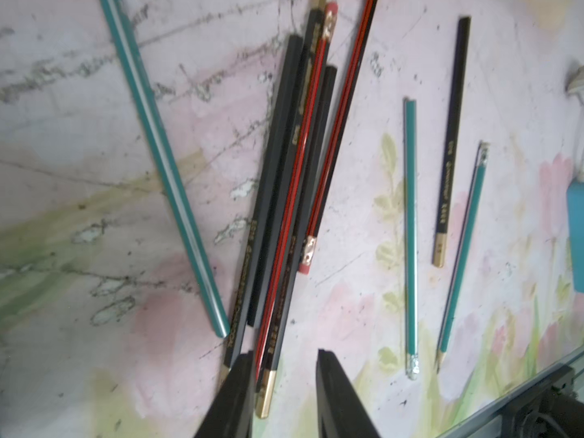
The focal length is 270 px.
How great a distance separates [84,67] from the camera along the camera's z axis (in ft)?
0.315

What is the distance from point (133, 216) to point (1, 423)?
0.258 feet

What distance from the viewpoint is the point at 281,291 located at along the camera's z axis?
14.5 centimetres

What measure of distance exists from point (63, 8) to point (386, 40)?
16.5 cm

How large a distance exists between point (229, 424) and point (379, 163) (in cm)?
15.6

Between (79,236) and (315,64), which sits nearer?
(79,236)

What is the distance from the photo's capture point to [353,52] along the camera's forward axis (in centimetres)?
15.5

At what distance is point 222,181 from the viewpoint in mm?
127

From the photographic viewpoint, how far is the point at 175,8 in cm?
10.9

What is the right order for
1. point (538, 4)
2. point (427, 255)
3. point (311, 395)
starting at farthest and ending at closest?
point (538, 4), point (427, 255), point (311, 395)

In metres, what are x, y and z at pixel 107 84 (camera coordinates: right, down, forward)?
(-0.069, -0.047, 0.100)

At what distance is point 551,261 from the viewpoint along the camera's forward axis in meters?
0.353

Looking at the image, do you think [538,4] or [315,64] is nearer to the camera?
[315,64]

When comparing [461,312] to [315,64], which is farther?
[461,312]

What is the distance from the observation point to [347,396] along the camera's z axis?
73 mm

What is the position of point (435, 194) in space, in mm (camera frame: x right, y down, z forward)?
(111, -18, 214)

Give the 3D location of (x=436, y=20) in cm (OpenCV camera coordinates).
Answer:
(10.3, -13.3, 19.6)

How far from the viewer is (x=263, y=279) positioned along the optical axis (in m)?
0.137

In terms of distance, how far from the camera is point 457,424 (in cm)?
26.5

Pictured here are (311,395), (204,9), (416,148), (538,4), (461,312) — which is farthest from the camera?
(538,4)

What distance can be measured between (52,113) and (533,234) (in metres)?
0.424

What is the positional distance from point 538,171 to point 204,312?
0.372m

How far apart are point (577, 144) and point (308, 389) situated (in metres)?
0.453
